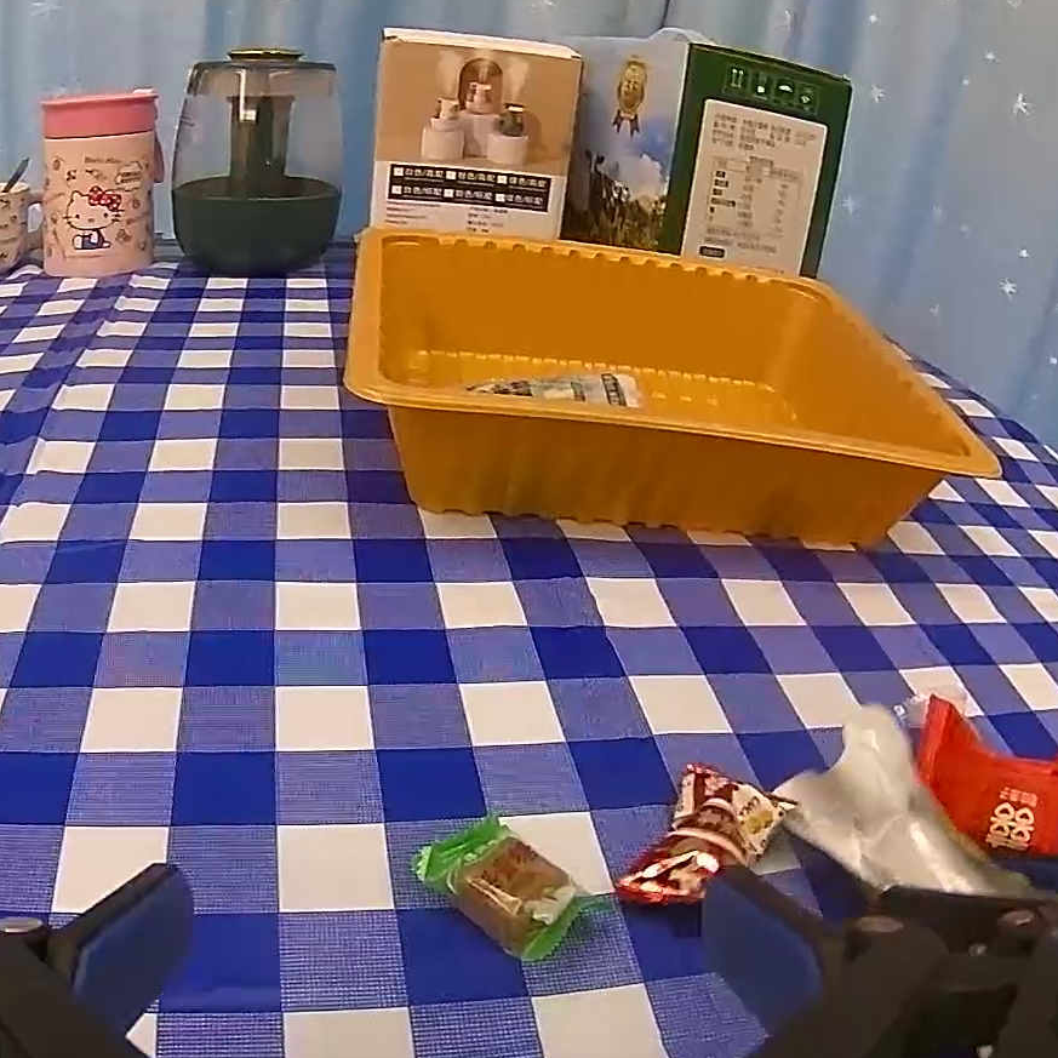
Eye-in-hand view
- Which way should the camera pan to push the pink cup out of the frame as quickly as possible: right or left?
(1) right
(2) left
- 1
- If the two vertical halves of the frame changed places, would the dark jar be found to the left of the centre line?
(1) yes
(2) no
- 2
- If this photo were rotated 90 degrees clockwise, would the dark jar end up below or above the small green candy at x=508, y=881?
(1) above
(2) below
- 1
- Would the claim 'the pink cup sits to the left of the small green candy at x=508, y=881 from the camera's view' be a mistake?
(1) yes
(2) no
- 2
